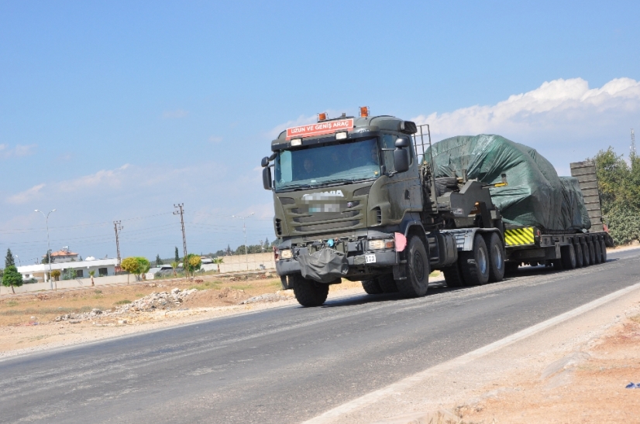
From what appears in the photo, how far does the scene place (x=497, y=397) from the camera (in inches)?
229

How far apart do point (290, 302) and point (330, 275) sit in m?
6.72

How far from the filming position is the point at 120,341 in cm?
1327

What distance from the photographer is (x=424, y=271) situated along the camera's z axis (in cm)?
1674

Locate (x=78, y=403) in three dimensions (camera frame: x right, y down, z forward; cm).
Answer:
(-218, 173, 691)

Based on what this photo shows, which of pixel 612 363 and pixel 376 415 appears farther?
pixel 612 363

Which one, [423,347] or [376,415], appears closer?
[376,415]

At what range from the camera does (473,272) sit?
19299 mm

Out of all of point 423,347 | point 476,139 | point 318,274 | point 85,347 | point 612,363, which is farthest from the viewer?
point 476,139

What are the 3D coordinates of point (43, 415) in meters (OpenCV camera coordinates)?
(-2.35, 1.73, 6.51)

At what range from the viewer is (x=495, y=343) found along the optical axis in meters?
8.92

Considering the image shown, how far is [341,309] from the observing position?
15.4m

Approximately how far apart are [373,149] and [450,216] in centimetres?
432

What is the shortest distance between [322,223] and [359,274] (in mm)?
1369

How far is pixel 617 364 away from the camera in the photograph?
22.4ft

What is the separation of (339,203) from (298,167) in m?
1.18

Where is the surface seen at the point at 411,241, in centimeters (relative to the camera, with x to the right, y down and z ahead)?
(196, 64, 1641)

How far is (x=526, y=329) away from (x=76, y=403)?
5.78 m

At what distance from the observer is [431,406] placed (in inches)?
228

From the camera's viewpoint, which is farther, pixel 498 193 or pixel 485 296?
pixel 498 193

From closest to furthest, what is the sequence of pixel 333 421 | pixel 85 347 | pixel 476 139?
pixel 333 421 < pixel 85 347 < pixel 476 139

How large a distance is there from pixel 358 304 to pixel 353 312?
245cm

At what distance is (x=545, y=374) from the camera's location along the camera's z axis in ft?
21.8
